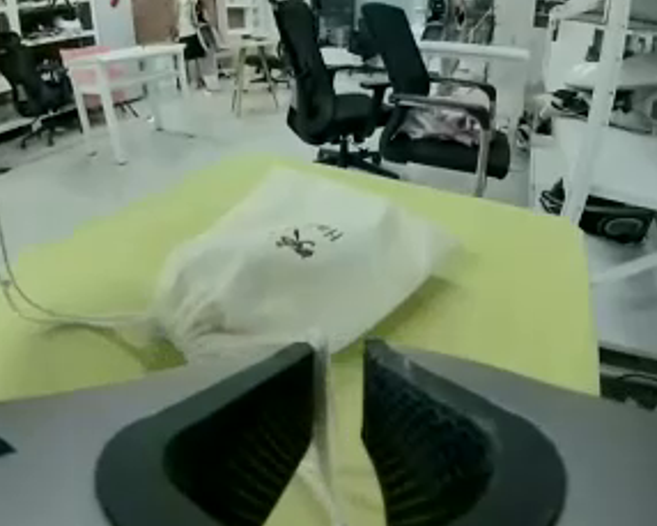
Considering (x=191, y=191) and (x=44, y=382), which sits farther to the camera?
(x=191, y=191)

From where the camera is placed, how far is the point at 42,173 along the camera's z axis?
2188 mm

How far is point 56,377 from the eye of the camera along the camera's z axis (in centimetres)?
26.2

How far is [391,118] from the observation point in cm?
121.2

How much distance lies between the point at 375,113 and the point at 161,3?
180.23 inches

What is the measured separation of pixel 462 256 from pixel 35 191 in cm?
269.5

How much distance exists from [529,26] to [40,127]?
20.253 ft

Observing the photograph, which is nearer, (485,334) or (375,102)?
(485,334)

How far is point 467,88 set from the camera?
138.8 centimetres

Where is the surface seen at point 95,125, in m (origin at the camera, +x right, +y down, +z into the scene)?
(-2.525, -1.348, 3.104)

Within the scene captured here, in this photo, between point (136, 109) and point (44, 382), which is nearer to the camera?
point (44, 382)

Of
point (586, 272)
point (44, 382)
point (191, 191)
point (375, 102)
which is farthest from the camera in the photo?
point (375, 102)

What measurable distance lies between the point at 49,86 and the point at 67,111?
0.559 meters

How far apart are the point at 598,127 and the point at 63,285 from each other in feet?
2.833

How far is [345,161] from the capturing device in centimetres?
185.7

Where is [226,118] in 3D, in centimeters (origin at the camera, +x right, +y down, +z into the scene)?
(-104.1, -140.9, 317.3)

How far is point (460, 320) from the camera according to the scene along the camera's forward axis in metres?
0.312

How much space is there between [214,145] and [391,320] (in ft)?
8.633

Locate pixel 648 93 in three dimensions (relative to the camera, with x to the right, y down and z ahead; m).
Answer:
(1.022, -0.471, 0.761)

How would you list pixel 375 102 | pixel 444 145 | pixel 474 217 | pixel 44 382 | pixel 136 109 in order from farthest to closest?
pixel 136 109 → pixel 375 102 → pixel 444 145 → pixel 474 217 → pixel 44 382

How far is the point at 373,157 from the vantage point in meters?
2.061

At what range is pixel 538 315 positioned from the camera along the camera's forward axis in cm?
30.6

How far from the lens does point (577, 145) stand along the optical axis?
79.3cm
